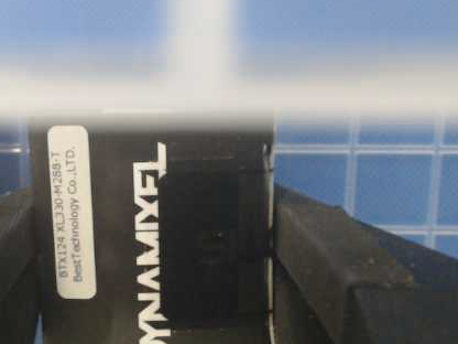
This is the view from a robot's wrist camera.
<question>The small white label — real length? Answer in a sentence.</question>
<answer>Taking its longest dimension, the small white label measures about 33 millimeters.</answer>
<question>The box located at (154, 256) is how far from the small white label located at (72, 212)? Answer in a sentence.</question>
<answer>The distance separating the small white label and the box is roughly 18 millimeters.</answer>
